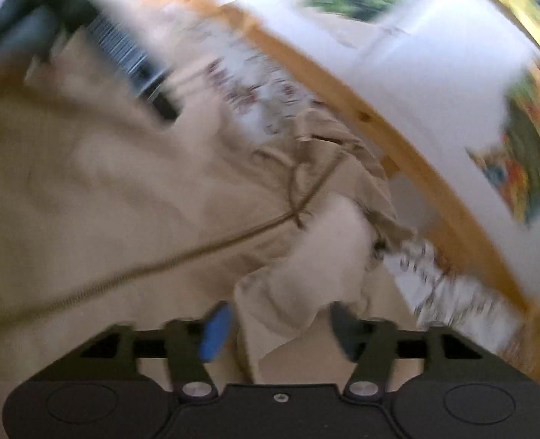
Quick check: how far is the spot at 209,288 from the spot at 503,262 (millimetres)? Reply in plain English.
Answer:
Roughly 615 mm in a straight line.
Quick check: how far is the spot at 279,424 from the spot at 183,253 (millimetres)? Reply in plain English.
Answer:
Roughly 213 mm in a straight line.
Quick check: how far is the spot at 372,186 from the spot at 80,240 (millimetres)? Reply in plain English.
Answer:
Roughly 351 mm in a straight line.
